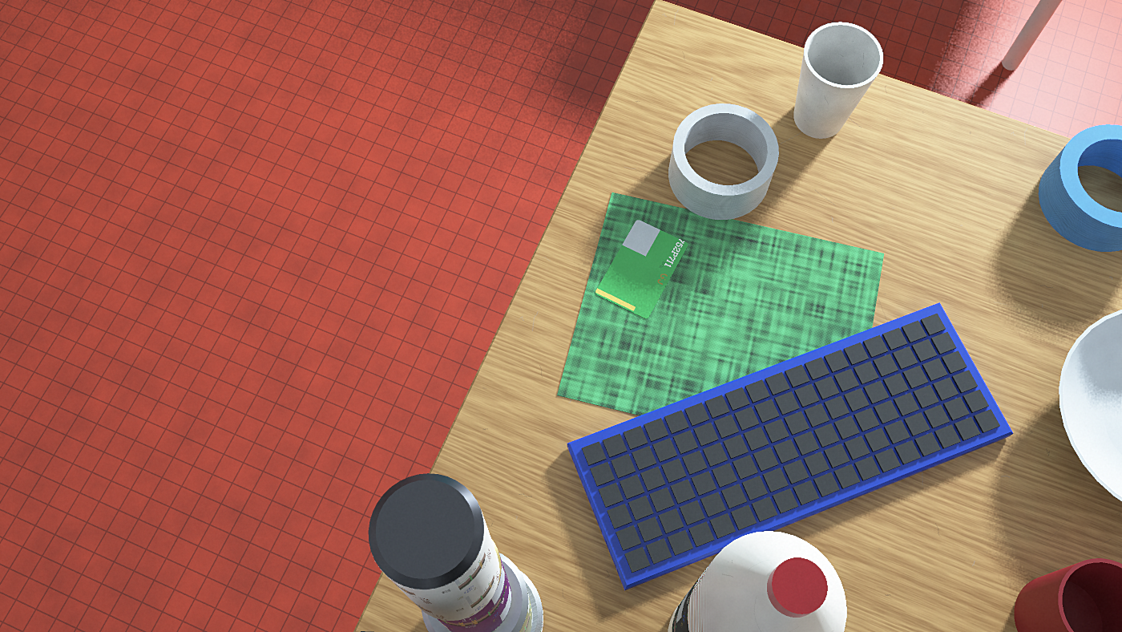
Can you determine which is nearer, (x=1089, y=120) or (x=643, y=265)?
(x=643, y=265)

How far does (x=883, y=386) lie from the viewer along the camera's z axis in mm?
930

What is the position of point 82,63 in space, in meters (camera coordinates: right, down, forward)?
(-0.800, -0.422, 1.805)

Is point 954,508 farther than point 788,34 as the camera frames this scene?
No

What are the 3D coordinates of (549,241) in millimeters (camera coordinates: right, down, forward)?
(-11, -70, 1002)

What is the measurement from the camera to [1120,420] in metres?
0.931

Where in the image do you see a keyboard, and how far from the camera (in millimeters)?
(784,443), 911 millimeters

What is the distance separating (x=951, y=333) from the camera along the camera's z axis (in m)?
0.952

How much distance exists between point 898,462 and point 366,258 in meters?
0.984

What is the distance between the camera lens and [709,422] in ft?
3.025

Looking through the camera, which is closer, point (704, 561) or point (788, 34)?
point (704, 561)

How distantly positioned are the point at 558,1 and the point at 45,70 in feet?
2.851

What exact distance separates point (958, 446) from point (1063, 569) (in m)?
0.132

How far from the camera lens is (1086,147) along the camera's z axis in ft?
3.223

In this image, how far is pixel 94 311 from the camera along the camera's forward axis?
5.369ft

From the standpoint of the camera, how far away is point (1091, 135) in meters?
0.987

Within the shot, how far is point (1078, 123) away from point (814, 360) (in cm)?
108.3

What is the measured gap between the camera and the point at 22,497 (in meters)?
1.530
